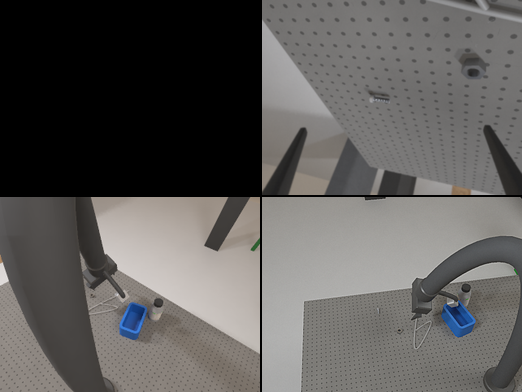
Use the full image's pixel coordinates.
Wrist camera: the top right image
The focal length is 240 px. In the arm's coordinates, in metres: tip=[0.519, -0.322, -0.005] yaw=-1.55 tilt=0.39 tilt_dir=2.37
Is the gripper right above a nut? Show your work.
Nut: pixel (473, 72)
Spot straight below the gripper: (427, 18)
Gap right in the picture ~ 0.042 m
Gap up in the picture ~ -0.043 m
Picture right, in the arm's axes = (cos(yaw), sin(yaw)) = (cos(-1.55), sin(-1.55)) = (0.021, -1.000)
Picture up, in the arm's axes = (-sin(yaw), cos(yaw)) = (1.000, 0.021)
Move = gap right * picture right + gap up * picture up = 0.042 * (0.021, -1.000) + (-0.043) * (1.000, 0.021) = (-0.042, -0.043) m
Goal = tip + move = (0.519, -0.322) + (-0.042, -0.043) = (0.477, -0.365) m
Distance to move = sqrt((-0.042)**2 + (-0.043)**2) = 0.060 m
Lined up (within 0.02 m)? 0.060 >= 0.02, so no
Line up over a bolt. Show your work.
Bolt: pixel (375, 97)
Spot straight below the gripper: (427, 18)
Gap right in the picture ~ -0.046 m
Gap up in the picture ~ -0.114 m
Picture right, in the arm's axes = (cos(yaw), sin(yaw)) = (cos(-1.55), sin(-1.55)) = (0.021, -1.000)
Picture up, in the arm's axes = (-sin(yaw), cos(yaw)) = (1.000, 0.021)
Move = gap right * picture right + gap up * picture up = -0.046 * (0.021, -1.000) + (-0.114) * (1.000, 0.021) = (-0.115, 0.044) m
Goal = tip + move = (0.519, -0.322) + (-0.115, 0.044) = (0.404, -0.278) m
Distance to move = sqrt((-0.115)**2 + 0.044**2) = 0.123 m
Lined up already (within 0.02 m)? 0.123 >= 0.02, so no
